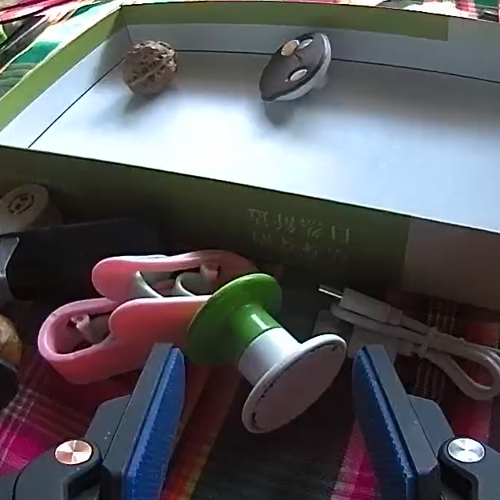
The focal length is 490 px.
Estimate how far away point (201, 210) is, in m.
0.16
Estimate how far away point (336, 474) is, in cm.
12.1
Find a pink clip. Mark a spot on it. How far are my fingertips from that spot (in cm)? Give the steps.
Where the fingertips would meet: pixel (267, 368), depth ≈ 12.9 cm
Pink clip: pixel (145, 319), depth ≈ 13.0 cm
Forward = object depth - fingertip depth = 13.0 - 12.9 = 0.1 cm
Right of the fingertips ≈ -3.3 cm
Down from the fingertips ≈ -1.3 cm
Distance = √(forward² + right² + down²) = √(0.1² + (-3.3)² + (-1.3)²) = 3.5 cm
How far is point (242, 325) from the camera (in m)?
0.13
